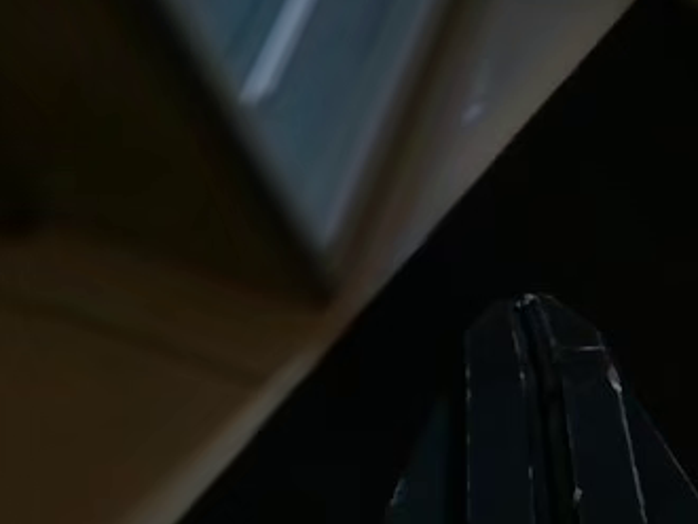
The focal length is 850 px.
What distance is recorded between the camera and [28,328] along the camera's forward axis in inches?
32.72

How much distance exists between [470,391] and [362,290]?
679mm

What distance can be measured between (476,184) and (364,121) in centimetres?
13.9

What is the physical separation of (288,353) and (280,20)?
0.343m

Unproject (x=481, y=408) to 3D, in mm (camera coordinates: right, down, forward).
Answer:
(13, 14, 79)

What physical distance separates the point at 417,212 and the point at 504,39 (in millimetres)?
198

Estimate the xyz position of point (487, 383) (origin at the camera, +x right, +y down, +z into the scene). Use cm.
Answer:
(1.4, 1.2, 8.3)

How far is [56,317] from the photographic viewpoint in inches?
32.58

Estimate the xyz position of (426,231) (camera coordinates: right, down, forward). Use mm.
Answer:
(73, -28, 767)

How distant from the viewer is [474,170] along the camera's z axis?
778 millimetres

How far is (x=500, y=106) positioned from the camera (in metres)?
0.792

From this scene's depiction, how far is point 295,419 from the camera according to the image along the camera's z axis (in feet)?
2.433

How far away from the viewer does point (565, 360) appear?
0.085 meters

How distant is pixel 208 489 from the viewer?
0.742 m

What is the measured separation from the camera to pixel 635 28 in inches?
31.45

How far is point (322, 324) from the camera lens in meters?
0.759

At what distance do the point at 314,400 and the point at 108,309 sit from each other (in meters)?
0.216

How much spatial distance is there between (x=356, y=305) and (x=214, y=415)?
154 millimetres
